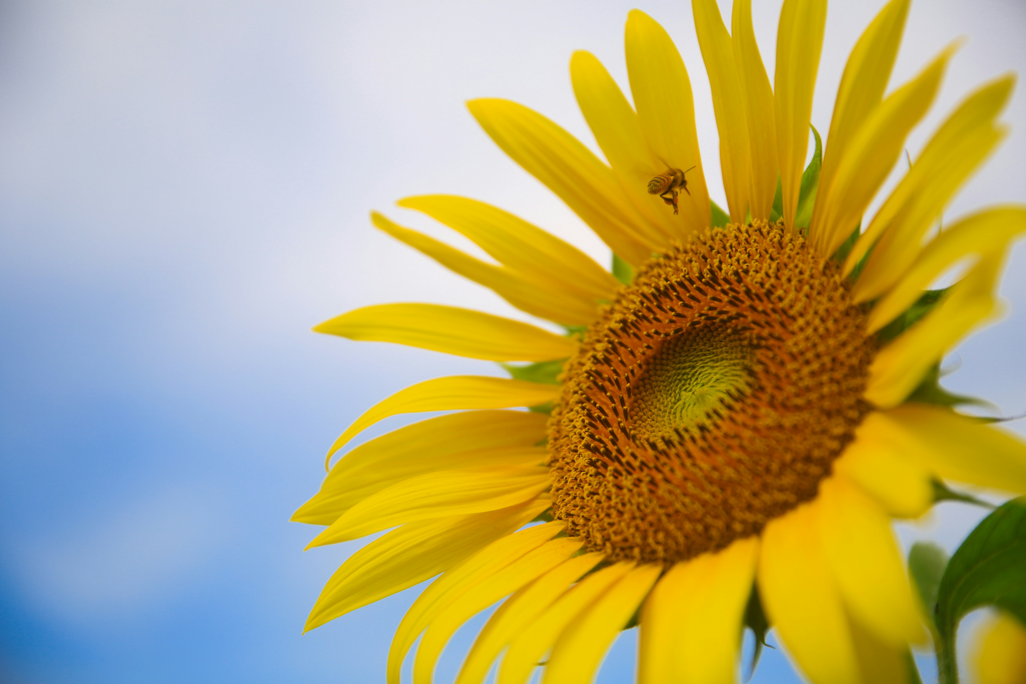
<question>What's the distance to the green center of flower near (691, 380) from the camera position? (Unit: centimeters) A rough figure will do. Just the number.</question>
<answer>26</answer>
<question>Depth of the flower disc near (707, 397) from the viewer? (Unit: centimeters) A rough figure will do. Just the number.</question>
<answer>25</answer>
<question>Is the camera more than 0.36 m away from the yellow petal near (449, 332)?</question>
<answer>No</answer>
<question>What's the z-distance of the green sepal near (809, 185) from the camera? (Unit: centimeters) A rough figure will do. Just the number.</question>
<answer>25</answer>
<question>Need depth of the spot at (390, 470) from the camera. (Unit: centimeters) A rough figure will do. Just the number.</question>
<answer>27</answer>
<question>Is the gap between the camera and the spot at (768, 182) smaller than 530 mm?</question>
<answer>Yes</answer>
